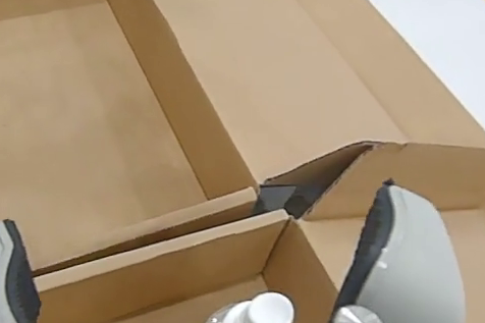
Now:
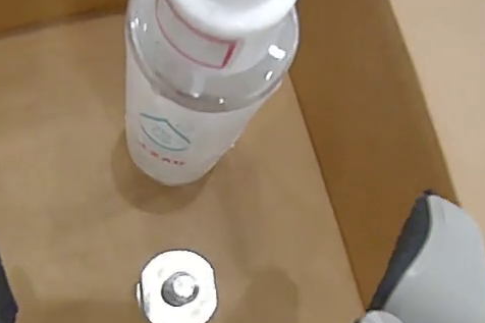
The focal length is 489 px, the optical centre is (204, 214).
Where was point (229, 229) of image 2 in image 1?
out of view
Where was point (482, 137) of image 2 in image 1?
out of view
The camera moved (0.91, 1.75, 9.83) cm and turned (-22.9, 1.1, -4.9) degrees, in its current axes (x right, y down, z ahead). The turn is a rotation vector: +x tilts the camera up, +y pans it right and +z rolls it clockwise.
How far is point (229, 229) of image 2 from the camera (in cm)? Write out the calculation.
In image 1: out of view, so can't triangulate
Depth ≈ 20.3 cm
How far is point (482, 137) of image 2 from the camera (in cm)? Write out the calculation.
In image 1: out of view, so can't triangulate
Depth ≈ 15.9 cm
